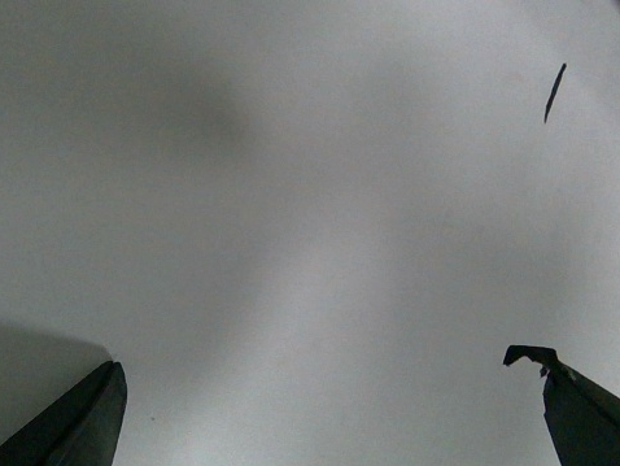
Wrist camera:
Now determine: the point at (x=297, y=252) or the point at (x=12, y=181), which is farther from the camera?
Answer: the point at (x=297, y=252)
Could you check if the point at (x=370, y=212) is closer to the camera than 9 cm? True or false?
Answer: false
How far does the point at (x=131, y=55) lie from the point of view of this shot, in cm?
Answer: 9.4 cm
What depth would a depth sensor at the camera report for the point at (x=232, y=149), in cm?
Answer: 10.9 cm
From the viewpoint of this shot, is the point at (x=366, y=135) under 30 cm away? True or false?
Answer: true
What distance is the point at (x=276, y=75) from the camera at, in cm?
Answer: 11.4 cm
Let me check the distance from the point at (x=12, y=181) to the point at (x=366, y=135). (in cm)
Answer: 8.3 cm
